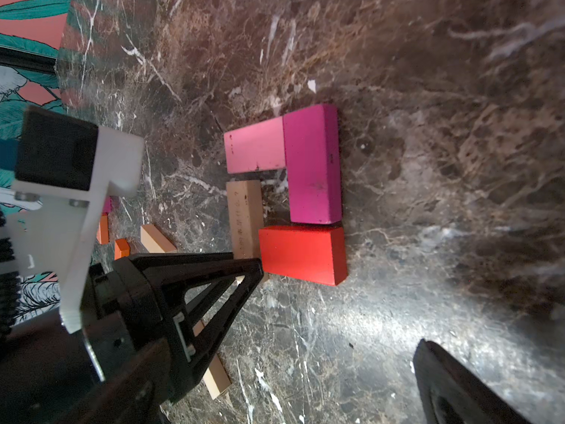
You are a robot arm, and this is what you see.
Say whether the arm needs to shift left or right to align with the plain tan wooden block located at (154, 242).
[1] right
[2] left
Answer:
[2] left
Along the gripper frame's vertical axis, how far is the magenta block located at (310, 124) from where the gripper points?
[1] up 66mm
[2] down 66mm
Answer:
[1] up 66mm
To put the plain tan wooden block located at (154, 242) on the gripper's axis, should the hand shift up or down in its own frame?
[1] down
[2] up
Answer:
[1] down
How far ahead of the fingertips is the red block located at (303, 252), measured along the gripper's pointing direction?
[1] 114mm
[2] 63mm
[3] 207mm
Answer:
[2] 63mm
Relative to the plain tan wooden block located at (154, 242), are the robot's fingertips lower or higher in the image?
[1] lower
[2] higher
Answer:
[1] lower
